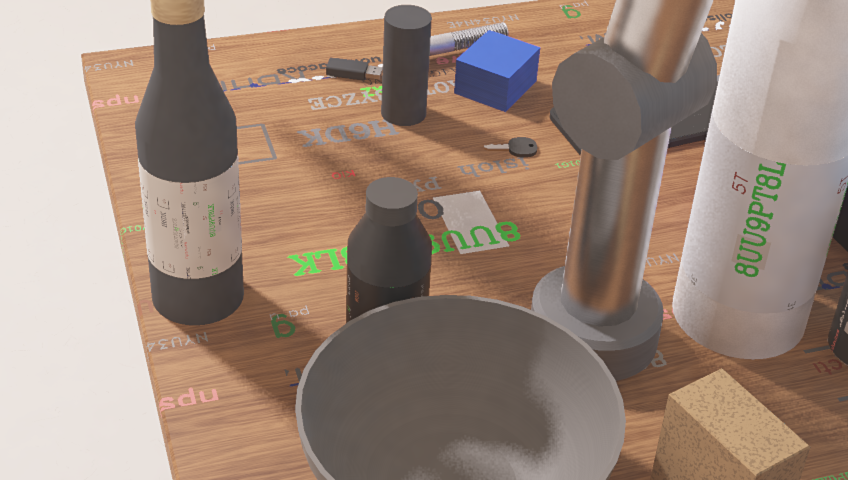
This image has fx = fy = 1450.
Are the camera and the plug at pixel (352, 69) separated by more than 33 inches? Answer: yes
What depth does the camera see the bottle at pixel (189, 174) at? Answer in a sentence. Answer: The distance from the camera to the bottle at pixel (189, 174) is 33.6 inches.
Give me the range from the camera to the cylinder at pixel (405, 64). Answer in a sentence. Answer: The photo places the cylinder at pixel (405, 64) at a depth of 42.3 inches.
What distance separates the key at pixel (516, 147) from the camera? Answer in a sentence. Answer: Seen from the camera, the key at pixel (516, 147) lies at a depth of 42.9 inches.
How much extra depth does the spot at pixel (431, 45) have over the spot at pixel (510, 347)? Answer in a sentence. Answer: Relative to the spot at pixel (510, 347), the spot at pixel (431, 45) is further back by 11.9 inches.
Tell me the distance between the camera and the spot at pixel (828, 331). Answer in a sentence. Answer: The camera is separated from the spot at pixel (828, 331) by 37.5 inches.
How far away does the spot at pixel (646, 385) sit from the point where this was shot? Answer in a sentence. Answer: In this image, the depth of the spot at pixel (646, 385) is roughly 35.7 inches.
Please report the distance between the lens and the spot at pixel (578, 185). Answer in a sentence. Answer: From the viewpoint of this photo, the spot at pixel (578, 185) is 33.5 inches away.
